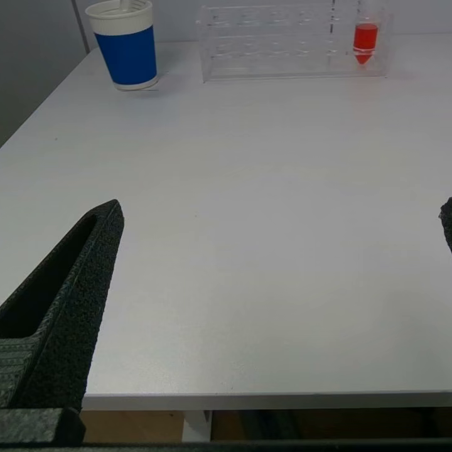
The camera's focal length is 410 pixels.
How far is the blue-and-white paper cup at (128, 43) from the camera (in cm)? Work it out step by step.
True span ≈ 6.5 cm
Opposite edges: (99, 46), (154, 42)
Apparent span = √((154 − 99)² + (46 − 42)²) = 55 px
Distance = focal length × true span ÷ apparent span = 410 × 6.5 ÷ 55 = 48.5 cm
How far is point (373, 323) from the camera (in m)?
0.242
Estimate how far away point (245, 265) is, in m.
0.283
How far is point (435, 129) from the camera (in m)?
0.406
